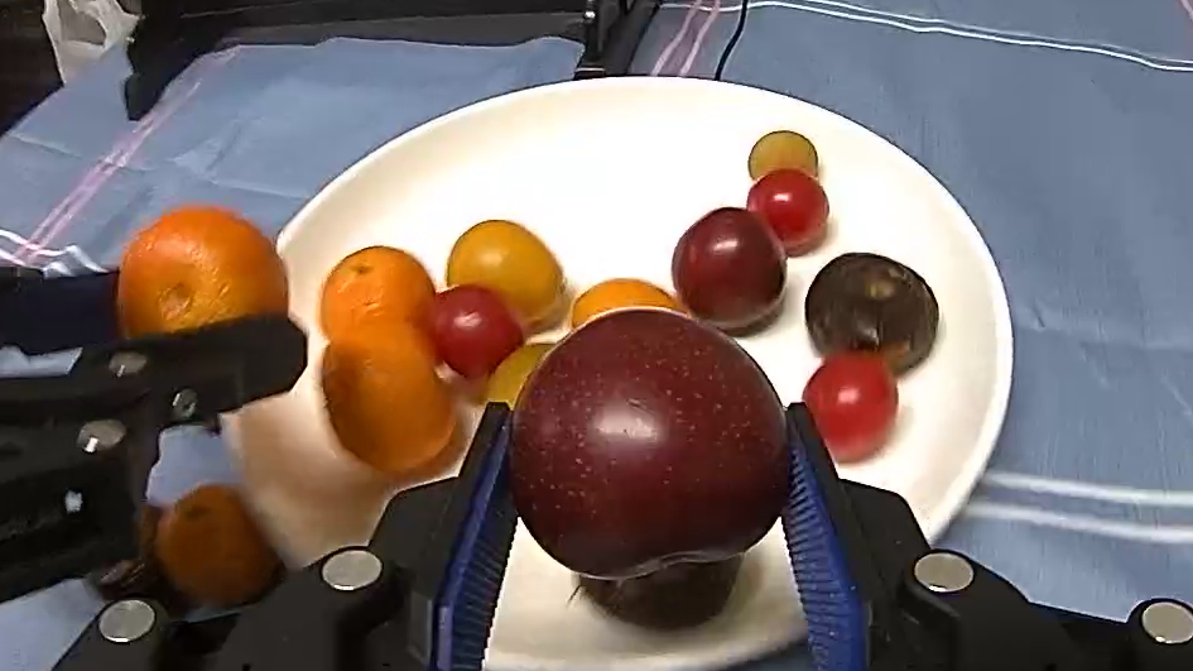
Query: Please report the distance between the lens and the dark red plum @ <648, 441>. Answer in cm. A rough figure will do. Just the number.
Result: 10
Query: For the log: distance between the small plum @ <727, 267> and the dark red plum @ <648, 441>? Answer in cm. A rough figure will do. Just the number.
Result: 15
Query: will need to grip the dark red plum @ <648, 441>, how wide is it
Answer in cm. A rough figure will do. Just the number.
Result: 4
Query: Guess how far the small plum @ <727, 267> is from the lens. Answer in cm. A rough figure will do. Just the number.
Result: 25
